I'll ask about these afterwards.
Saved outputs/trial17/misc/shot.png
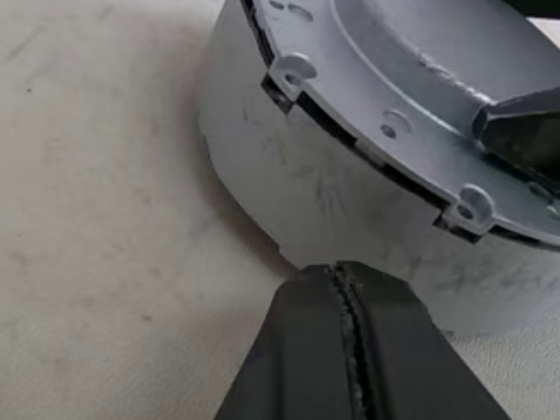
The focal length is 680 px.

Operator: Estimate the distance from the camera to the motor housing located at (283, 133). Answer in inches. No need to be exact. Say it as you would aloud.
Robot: Four inches.
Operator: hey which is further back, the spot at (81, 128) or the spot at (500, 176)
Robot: The spot at (81, 128).
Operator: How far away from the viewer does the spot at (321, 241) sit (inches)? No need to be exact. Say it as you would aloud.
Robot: Four inches.
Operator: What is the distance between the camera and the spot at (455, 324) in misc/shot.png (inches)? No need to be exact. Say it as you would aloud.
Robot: Five inches.
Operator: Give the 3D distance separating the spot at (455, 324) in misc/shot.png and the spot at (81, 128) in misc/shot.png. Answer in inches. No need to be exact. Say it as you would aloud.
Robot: Three inches.
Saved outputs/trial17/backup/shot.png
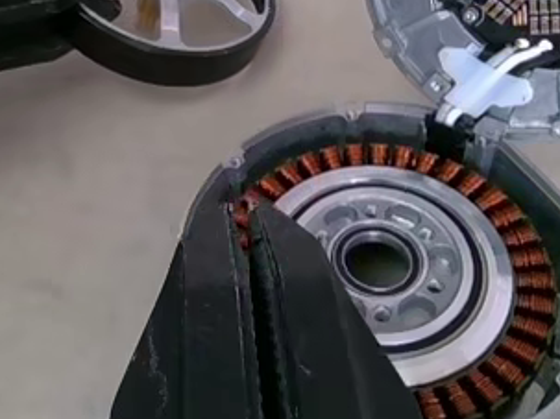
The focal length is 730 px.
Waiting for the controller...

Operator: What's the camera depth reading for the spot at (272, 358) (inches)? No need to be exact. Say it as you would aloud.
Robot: Three inches.
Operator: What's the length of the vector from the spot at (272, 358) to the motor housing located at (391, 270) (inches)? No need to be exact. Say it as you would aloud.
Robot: Four inches.
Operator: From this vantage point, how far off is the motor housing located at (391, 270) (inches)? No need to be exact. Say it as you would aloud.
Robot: Seven inches.
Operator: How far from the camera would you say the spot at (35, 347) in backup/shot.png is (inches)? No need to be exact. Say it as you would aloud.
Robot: Seven inches.
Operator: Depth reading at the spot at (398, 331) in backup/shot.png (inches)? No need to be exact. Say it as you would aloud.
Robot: Six inches.
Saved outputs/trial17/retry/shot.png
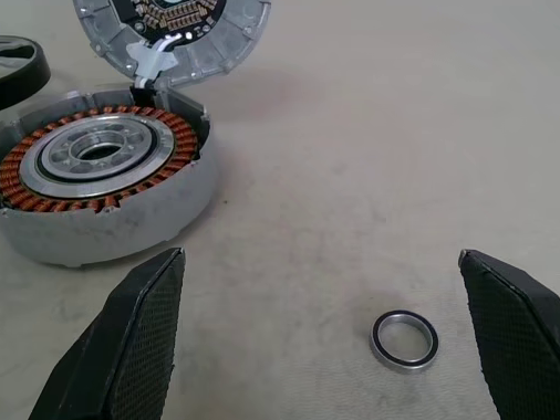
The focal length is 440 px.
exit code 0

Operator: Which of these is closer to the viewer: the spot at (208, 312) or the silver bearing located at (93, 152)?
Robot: The spot at (208, 312).
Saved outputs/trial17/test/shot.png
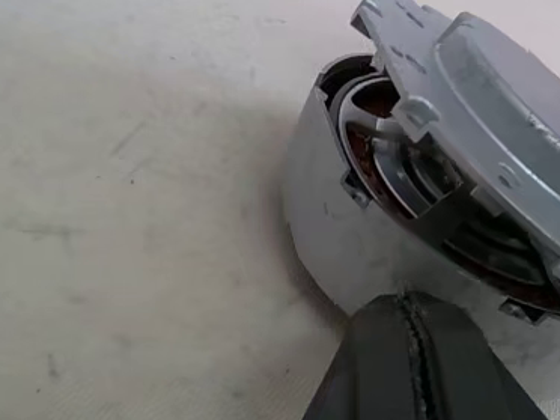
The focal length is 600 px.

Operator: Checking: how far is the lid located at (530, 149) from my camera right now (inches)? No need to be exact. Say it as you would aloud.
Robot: Four inches.
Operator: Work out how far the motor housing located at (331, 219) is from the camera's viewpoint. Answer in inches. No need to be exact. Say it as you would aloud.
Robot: Four inches.
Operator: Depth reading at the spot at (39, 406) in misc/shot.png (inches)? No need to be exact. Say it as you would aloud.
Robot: Four inches.
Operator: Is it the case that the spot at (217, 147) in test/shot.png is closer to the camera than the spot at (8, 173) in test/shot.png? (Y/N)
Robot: N.
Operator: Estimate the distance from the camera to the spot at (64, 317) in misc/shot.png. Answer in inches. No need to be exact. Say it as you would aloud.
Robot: Four inches.
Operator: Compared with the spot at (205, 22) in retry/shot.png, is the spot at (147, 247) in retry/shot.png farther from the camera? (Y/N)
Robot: N.
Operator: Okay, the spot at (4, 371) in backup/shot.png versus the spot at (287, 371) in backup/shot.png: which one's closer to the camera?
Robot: The spot at (287, 371) in backup/shot.png.
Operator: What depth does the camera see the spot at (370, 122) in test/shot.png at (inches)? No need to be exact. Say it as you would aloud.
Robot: Four inches.
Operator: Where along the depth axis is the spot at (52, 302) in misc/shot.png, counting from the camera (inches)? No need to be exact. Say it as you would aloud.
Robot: Four inches.
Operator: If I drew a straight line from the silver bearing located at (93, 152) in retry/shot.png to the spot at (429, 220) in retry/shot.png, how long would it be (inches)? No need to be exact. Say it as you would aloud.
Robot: Five inches.
